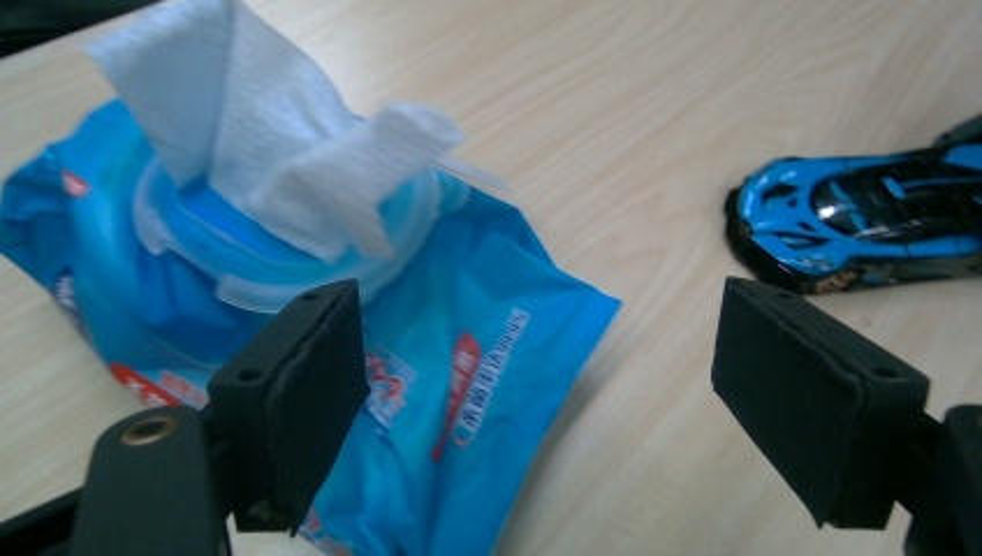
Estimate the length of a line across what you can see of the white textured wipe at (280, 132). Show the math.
True span ~ 8.3 cm
Endpoints: (107, 37), (389, 193)
Apparent span = sqrt((389 - 107)**2 + (193 - 37)**2) = 322 px
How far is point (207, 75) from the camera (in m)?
0.145
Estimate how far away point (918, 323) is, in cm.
22.5
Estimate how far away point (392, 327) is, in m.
0.158
